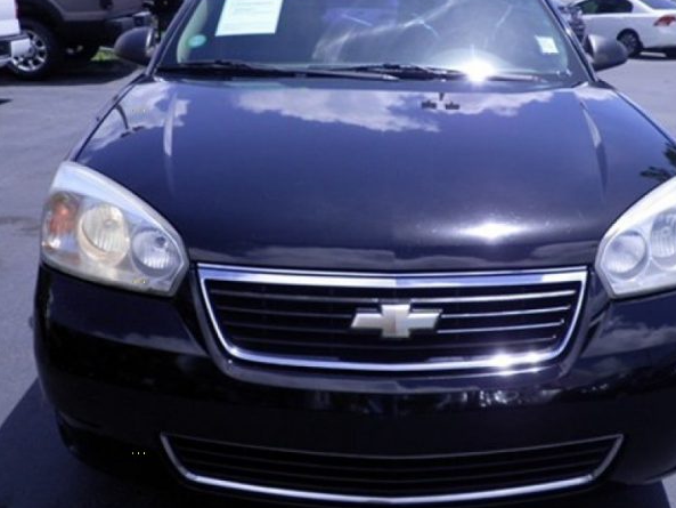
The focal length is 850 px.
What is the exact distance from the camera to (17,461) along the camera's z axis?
282cm

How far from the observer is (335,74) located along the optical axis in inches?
123

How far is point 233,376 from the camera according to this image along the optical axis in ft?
6.50

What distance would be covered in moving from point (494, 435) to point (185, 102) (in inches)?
58.3

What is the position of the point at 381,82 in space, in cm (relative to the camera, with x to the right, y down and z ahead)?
(15, -61, 302)

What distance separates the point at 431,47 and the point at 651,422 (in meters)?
1.78

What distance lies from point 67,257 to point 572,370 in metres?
1.29

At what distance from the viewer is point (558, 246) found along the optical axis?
80.4 inches

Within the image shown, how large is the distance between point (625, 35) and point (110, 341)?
19.1 metres

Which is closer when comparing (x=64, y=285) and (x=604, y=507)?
(x=64, y=285)

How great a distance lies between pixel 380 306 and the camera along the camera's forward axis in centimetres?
197

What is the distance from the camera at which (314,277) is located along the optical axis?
1.98 metres

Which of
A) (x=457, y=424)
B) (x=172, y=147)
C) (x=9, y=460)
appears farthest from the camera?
(x=9, y=460)

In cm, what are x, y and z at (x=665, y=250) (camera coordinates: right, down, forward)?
(84, -1, 217)

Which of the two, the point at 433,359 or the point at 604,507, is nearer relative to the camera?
the point at 433,359

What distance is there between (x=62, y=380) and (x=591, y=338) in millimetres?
1287

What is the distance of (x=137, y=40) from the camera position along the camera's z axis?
389 centimetres

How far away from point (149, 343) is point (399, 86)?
4.60 ft

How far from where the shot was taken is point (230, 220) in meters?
2.08

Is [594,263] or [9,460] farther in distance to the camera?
[9,460]

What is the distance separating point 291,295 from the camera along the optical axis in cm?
199

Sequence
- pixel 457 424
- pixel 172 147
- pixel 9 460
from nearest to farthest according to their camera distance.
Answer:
1. pixel 457 424
2. pixel 172 147
3. pixel 9 460

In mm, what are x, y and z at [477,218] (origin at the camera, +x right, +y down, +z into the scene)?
(340, -86, 2076)
